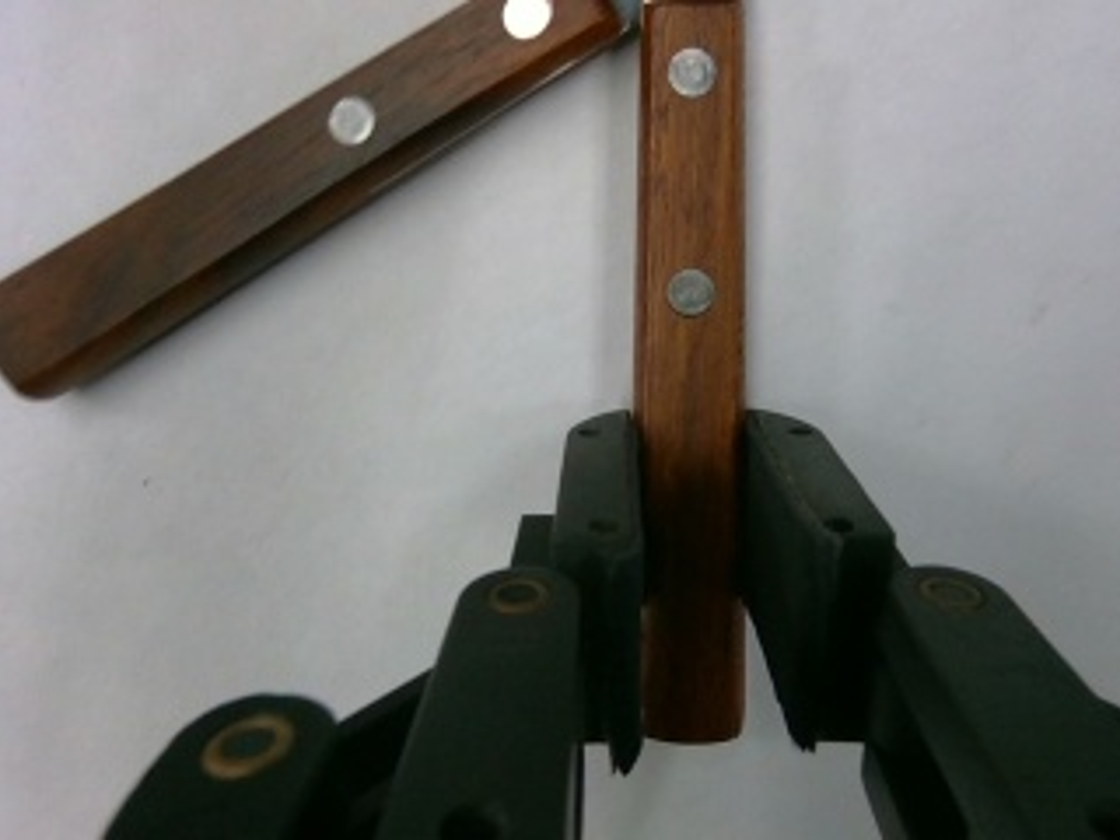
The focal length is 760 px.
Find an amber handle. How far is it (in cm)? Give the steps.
Pixel: (691, 204)
Opposite edges: (635, 371), (740, 371)
Size in the image = 740 - 635 = 105 px
Real size ≈ 1.3 cm
Distance = focal length · real size / size in the image = 760 · 1.3 / 105 = 9.4 cm
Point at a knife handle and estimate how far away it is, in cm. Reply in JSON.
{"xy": [89, 306], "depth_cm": 10.4}
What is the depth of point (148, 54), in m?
0.11
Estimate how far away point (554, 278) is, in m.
0.11
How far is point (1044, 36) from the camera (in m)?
0.10
